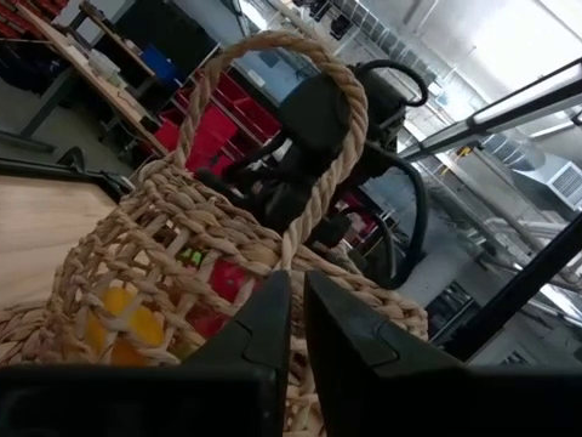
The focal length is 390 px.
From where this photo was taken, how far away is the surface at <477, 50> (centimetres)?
297.3 centimetres
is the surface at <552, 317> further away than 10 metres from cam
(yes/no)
no
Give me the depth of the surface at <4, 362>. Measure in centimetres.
27.6 centimetres
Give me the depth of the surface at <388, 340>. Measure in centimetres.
6.7 centimetres
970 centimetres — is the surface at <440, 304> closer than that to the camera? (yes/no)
yes
